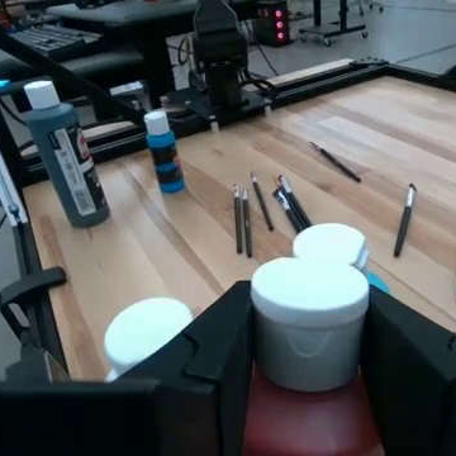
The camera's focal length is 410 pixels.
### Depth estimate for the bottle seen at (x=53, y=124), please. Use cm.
41.5 cm

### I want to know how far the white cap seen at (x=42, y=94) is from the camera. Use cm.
40.9 cm

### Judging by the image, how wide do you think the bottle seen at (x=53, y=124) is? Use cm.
4.7 cm

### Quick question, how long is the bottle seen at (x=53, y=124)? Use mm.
161 mm

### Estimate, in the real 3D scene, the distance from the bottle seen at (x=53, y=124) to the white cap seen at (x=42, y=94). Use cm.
3.1 cm

